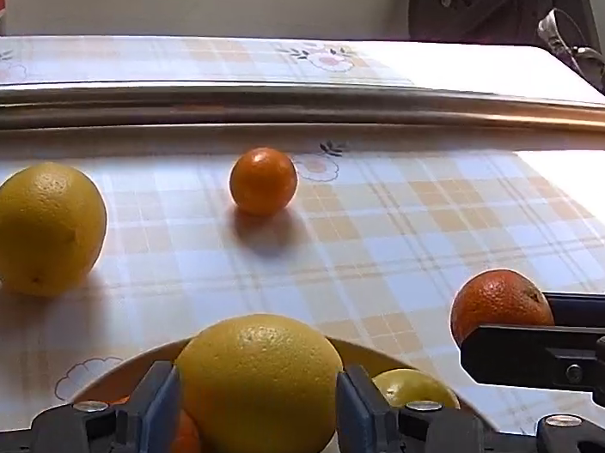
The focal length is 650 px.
Cutting a strip off one side of this photo to lose the loose yellow citrus near (42,230) but keep the big yellow citrus near (259,383), which side should I cut, left or right?
Answer: left
From the viewpoint of someone standing in front of the camera but facing toward the lens, on which side, right or left, does the loose yellow citrus near (42,230) sit relative to the loose small orange near (261,181)?
Answer: right
If this scene were split into depth-ordered layers for compositing, would the layer for the loose small orange near (261,181) sit above the layer for the big yellow citrus near (259,383)?
Answer: no
With focus locked on the loose small orange near (261,181), does the big yellow citrus near (259,383) sit in front of the focus or behind the focus?
Answer: in front of the focus
